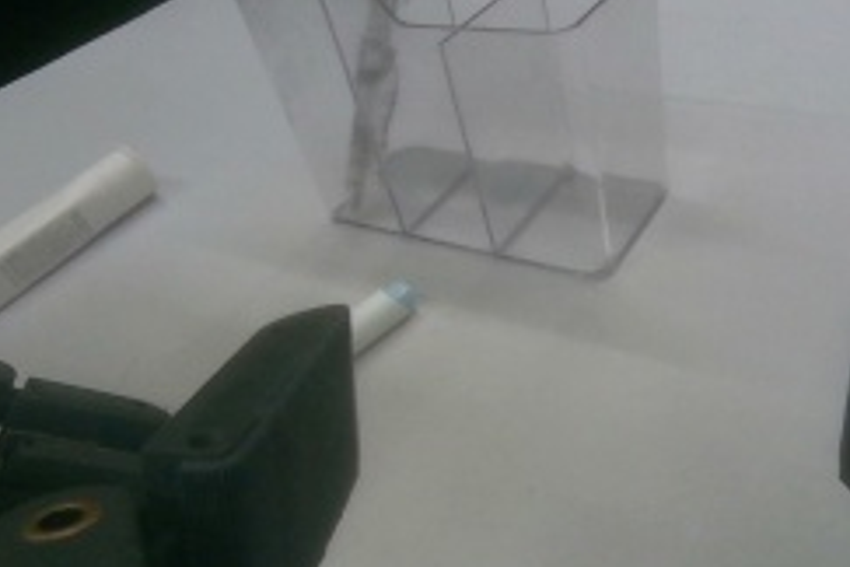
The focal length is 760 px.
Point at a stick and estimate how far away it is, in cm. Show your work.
Location: (50, 229)
Opposite edges: (35, 208), (70, 256)
Size in the image = √((70 − 35)² + (256 − 208)²) = 59 px
True size ≈ 2.3 cm
Depth = focal length × true size / size in the image = 760 × 2.3 / 59 = 29.6 cm
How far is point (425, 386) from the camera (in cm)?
23.4
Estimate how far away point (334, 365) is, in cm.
8.9
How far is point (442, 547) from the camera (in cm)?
19.2
